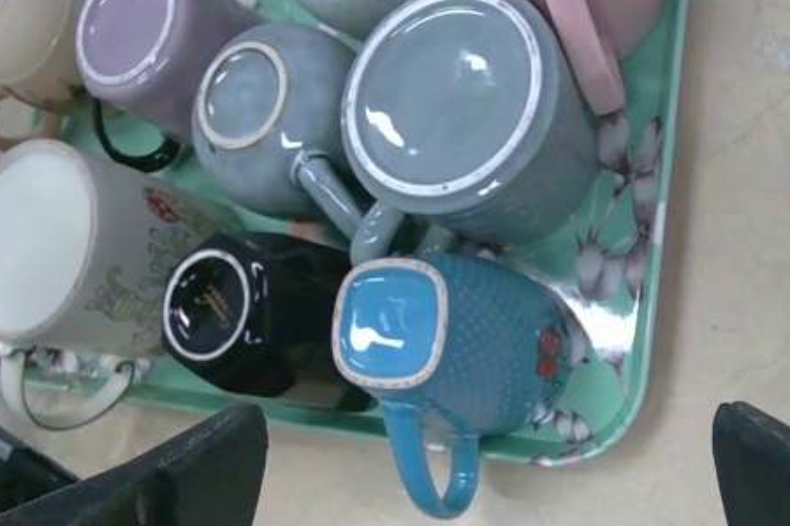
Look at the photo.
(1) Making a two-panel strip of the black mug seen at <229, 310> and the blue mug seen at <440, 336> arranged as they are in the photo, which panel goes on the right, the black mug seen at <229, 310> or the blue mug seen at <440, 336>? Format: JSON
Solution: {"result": "the blue mug"}
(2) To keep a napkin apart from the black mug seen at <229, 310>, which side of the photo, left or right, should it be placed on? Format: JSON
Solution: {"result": "right"}
